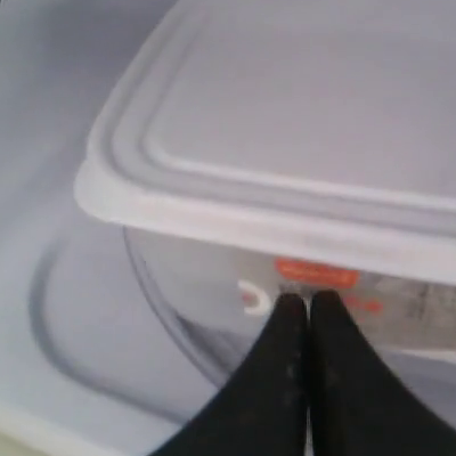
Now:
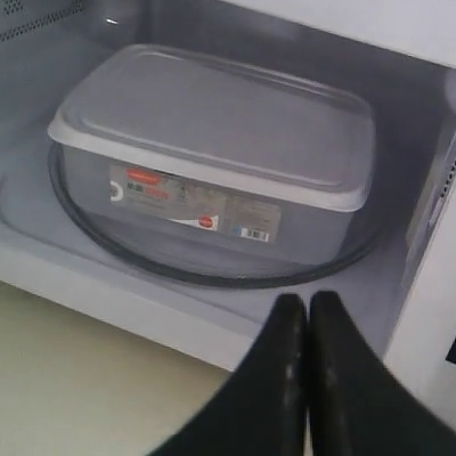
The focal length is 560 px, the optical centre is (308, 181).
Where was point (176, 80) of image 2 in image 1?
[328, 14]
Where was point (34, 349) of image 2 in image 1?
out of view
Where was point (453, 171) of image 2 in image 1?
out of view
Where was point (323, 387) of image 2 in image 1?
on the gripper
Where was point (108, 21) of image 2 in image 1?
out of view
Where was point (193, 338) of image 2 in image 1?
out of view
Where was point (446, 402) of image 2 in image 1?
out of view
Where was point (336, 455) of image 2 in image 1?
on the gripper
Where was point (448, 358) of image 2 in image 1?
out of view
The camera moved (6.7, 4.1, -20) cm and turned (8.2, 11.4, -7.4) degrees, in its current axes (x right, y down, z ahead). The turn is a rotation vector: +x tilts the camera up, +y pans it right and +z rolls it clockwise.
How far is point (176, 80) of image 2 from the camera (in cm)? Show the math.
Match in image 1: (328, 14)
Lens distortion: small
With the camera's turn undone = (328, 14) rotated by (-8.2, -11.4, 7.4) degrees = (233, 94)
Disparity in x = 233 - 176 = 57 px
Pixels from centre = 233 - 308 = -75 px
Depth = (focal length * move right - pixels from centre * move ahead) / disparity = (560 * 6.7 - (-75) * (-20)) / 57 = (3752 - 1500) / 57 = 2252 / 57 = 39.5 cm
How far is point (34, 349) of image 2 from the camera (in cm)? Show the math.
Match in image 1: out of view, so can't triangulate
Depth ~ 33.1 cm
